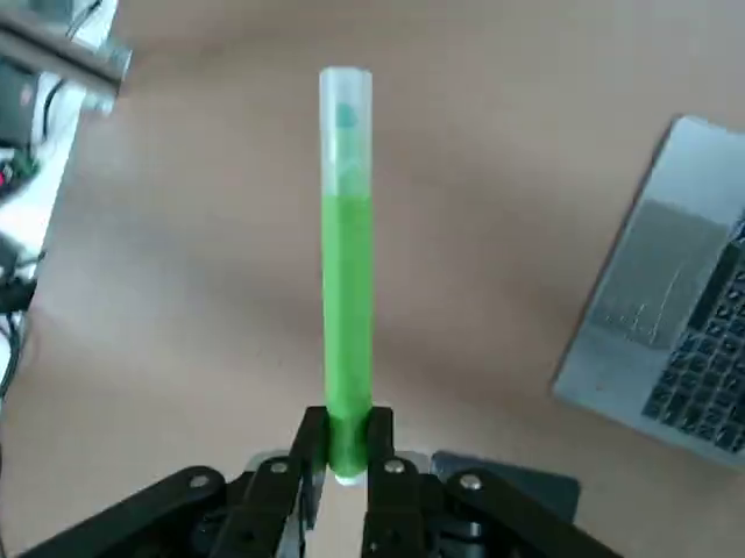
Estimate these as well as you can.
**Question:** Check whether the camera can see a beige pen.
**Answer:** No.

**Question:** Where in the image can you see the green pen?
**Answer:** 347,266

